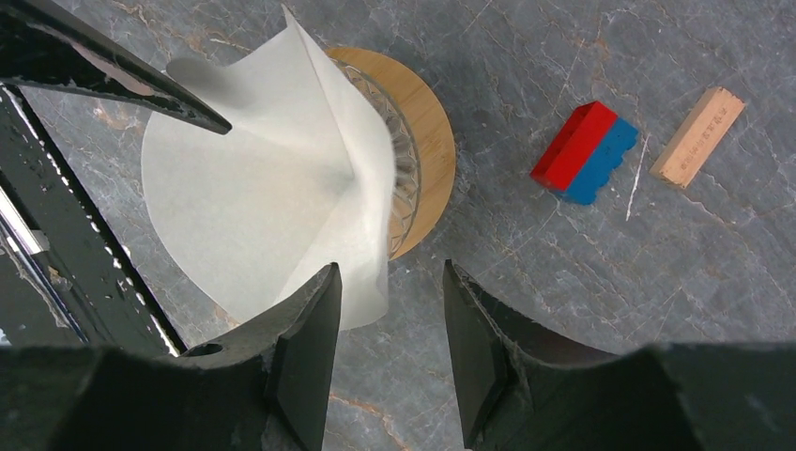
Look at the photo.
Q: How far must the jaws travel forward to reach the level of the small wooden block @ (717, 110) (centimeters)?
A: about 17.3 cm
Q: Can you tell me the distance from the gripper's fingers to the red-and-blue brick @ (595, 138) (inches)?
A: about 8.3 in
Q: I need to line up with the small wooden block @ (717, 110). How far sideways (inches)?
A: 9.4 in right
